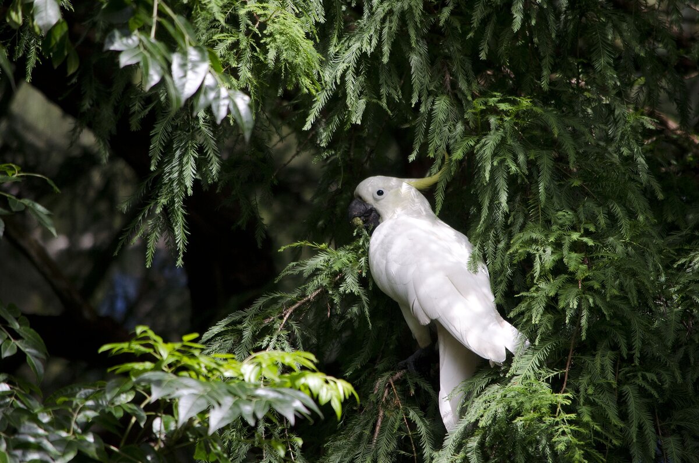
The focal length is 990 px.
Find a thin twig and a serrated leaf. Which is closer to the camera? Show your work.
Thin twig: pixel (570, 353), depth ≈ 171.1 cm
Serrated leaf: pixel (189, 70), depth ≈ 130.6 cm
Depths: 130.6 < 171.1
Answer: serrated leaf
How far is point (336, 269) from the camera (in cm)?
190.9
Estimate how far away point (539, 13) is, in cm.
186.9
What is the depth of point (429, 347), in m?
1.969
